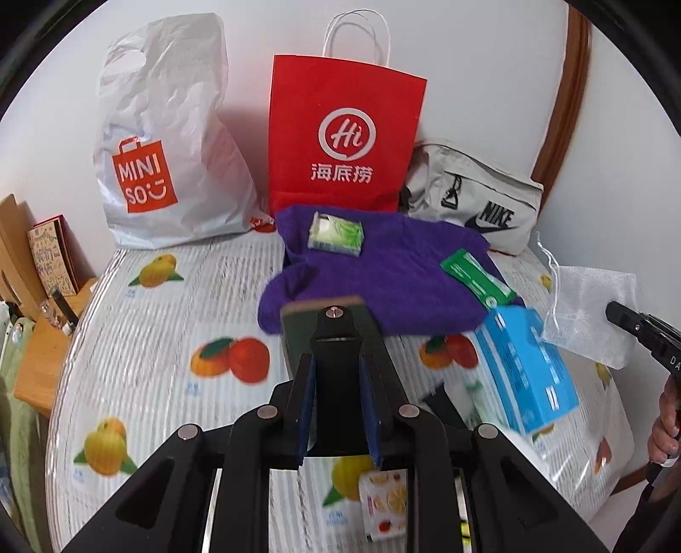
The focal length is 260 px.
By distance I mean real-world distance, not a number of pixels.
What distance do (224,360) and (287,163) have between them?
290mm

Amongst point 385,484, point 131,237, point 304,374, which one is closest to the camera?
point 304,374

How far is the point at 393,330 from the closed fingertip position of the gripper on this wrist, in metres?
0.164

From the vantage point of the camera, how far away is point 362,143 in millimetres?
343

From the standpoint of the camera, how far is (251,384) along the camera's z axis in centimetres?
22.8

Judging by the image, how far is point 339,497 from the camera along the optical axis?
6.60 inches

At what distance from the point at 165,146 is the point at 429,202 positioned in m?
0.422

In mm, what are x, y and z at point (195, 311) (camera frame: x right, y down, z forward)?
(-163, 18, 272)

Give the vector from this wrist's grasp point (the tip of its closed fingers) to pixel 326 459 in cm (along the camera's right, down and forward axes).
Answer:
(-0.8, 10.5, 6.1)

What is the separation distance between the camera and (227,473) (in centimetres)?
4.8

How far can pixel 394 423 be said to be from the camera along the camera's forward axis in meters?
0.071

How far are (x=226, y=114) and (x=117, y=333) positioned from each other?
38.8 centimetres

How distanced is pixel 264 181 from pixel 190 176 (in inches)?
6.98

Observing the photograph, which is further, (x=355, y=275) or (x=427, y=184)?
(x=427, y=184)

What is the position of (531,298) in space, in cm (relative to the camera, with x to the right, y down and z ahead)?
(36.4, 0.5, 39.0)

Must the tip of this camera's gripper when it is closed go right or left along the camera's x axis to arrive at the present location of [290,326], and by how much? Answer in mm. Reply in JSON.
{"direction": "left", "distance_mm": 37}

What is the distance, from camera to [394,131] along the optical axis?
336mm

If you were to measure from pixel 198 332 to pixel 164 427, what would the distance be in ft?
0.366

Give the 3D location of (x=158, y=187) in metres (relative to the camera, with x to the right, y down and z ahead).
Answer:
(-0.215, -0.131, 0.243)

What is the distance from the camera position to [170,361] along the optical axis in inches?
8.88

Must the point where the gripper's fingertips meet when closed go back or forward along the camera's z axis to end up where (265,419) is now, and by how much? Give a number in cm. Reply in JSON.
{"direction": "back", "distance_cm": 6.0}

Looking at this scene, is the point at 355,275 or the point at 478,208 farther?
the point at 478,208

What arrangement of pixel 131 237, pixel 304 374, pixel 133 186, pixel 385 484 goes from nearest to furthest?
pixel 304 374 → pixel 385 484 → pixel 133 186 → pixel 131 237

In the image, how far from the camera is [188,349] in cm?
23.9

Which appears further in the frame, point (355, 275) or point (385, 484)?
point (355, 275)

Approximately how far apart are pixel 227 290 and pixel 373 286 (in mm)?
185

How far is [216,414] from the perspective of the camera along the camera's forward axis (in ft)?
0.661
